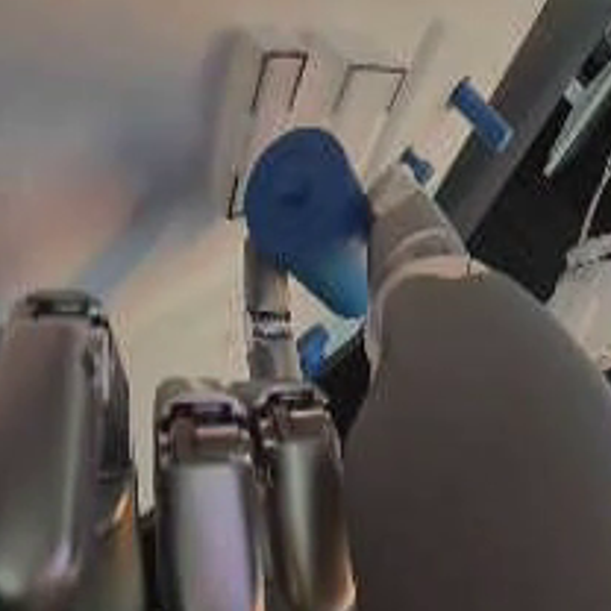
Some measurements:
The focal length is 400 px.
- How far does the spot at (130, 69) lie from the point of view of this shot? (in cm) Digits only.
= 9.5
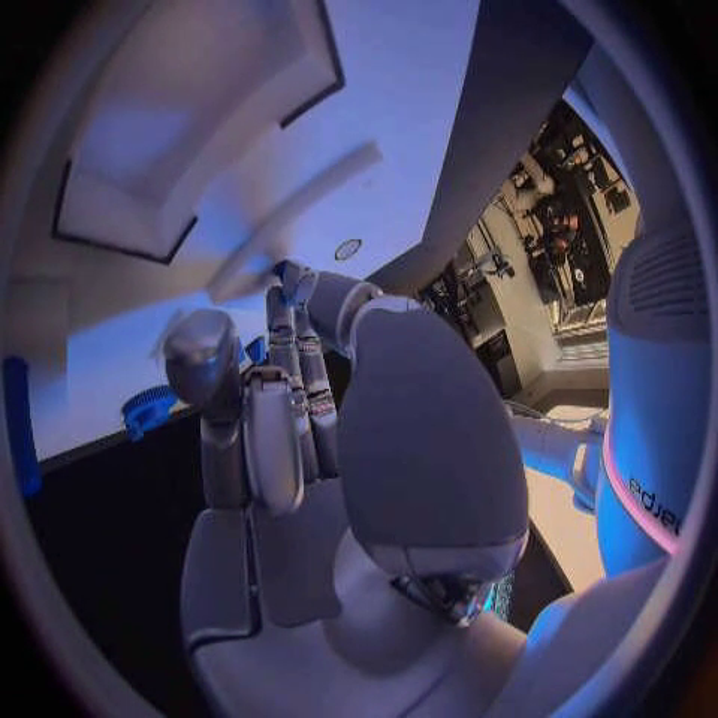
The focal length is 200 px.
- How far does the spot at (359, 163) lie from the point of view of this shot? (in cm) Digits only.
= 7.5
